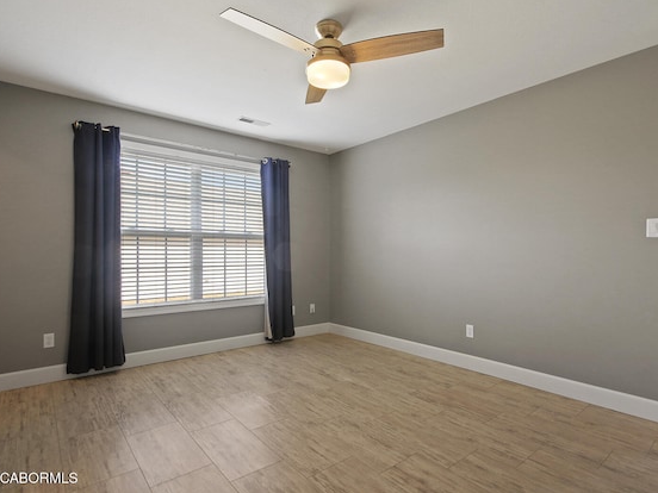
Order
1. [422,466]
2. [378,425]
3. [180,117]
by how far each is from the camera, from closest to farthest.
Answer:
[422,466] → [378,425] → [180,117]

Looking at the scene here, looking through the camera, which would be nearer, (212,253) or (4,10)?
(4,10)

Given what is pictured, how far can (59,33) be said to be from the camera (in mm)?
2282

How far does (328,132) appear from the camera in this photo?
13.8ft

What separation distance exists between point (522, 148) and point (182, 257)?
360 centimetres

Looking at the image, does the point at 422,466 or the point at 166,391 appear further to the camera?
the point at 166,391

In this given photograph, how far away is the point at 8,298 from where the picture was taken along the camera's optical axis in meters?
2.91

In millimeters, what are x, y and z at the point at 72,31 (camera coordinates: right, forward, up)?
(-1677, 2256, 1405)

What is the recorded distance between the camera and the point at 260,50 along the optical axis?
2.48 metres

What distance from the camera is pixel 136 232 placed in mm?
3569

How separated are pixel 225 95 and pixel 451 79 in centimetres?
199

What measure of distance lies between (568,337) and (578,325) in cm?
13

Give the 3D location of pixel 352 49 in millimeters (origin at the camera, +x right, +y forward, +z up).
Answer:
(140, 2088, 1183)

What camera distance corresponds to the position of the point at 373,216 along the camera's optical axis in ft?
14.9

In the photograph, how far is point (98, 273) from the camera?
3217 millimetres

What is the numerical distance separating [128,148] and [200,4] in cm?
206

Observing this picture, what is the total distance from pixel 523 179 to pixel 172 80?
316cm

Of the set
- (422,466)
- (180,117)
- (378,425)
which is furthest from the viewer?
(180,117)

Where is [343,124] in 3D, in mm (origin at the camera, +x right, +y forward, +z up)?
(169, 3922, 1377)

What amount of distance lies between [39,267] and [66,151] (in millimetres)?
1073

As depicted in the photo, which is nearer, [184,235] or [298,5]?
[298,5]

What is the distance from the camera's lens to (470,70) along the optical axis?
2768mm

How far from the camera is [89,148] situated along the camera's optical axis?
323 centimetres
